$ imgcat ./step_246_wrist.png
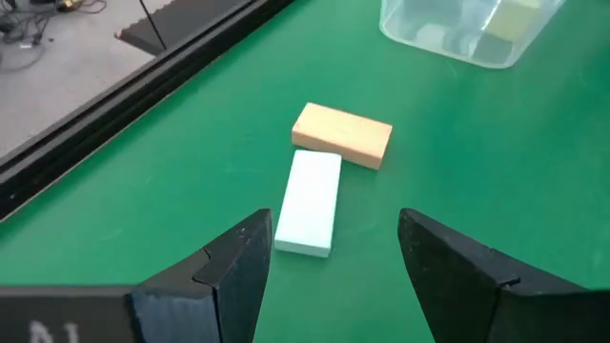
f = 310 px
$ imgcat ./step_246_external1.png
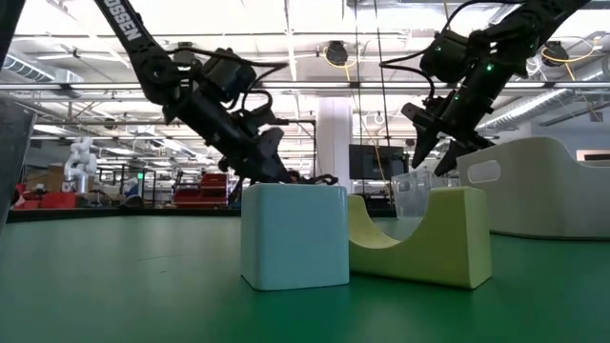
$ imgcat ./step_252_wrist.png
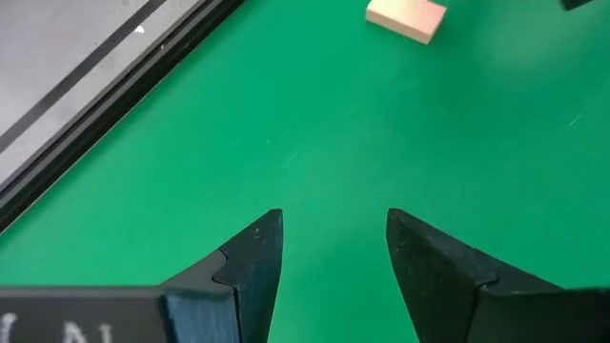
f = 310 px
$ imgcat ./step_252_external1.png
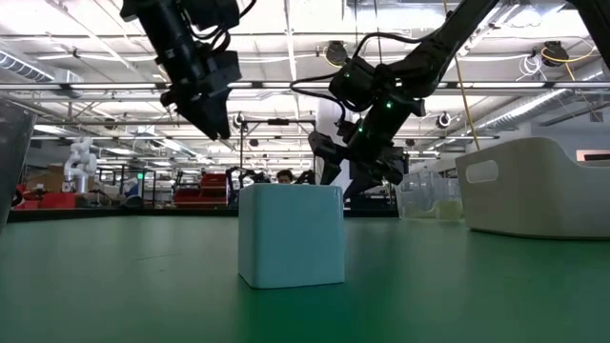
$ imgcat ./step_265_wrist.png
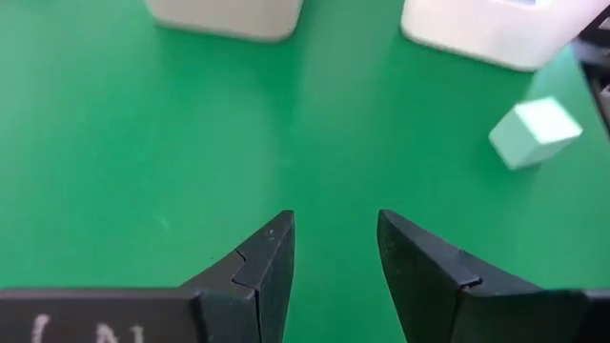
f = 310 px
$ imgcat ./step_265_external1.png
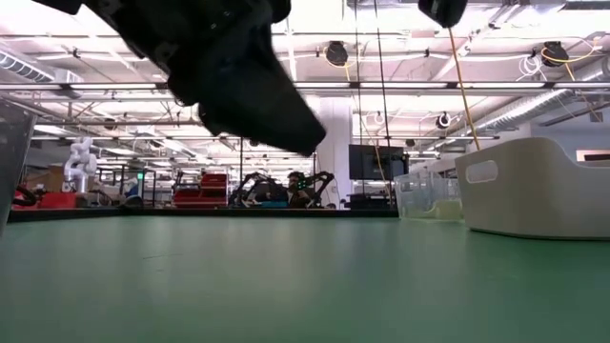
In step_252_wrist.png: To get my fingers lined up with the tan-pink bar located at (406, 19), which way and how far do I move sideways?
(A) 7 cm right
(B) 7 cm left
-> (A) 7 cm right
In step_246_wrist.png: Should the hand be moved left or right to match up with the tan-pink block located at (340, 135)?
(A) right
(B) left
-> (A) right
